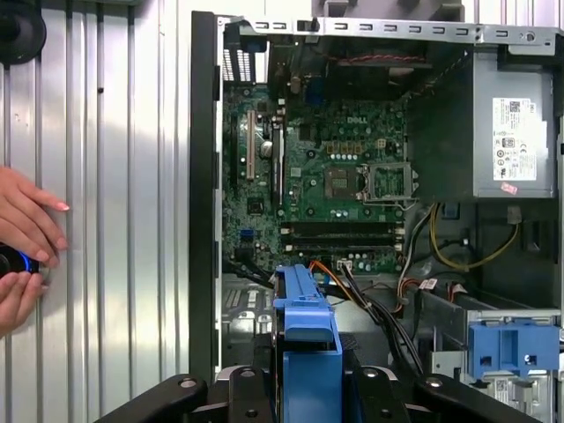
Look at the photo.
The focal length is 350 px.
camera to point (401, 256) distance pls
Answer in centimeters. 45.9 centimeters
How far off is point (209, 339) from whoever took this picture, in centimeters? 29.6 centimeters
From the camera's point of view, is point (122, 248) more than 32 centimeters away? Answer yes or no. yes
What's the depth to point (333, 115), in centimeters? 46.3 centimeters
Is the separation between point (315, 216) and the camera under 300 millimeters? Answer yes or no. no
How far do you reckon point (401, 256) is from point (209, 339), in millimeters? 279 millimeters
